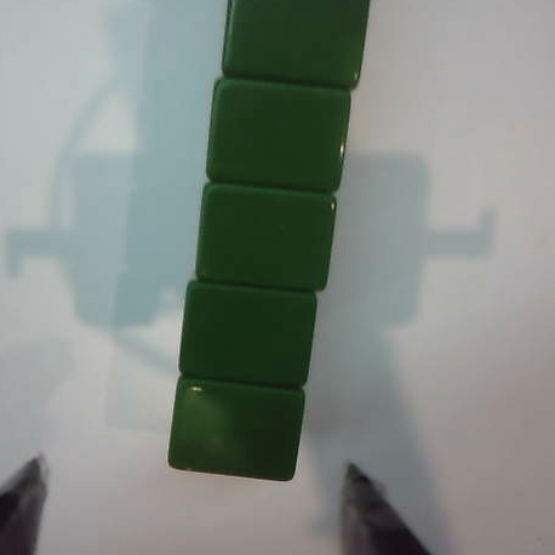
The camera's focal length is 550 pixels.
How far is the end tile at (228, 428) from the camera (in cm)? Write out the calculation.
Physical span ~ 4.3 cm
Endpoints: (172, 422), (299, 436)
Span in pixels = sqrt((299 - 172)**2 + (436 - 422)**2) = 128 px
Distance from the camera = focal length * physical span / span in pixels = 550 * 4.3 / 128 = 18.5 cm
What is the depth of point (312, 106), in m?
0.172
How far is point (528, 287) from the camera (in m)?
0.226
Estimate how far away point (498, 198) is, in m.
0.222
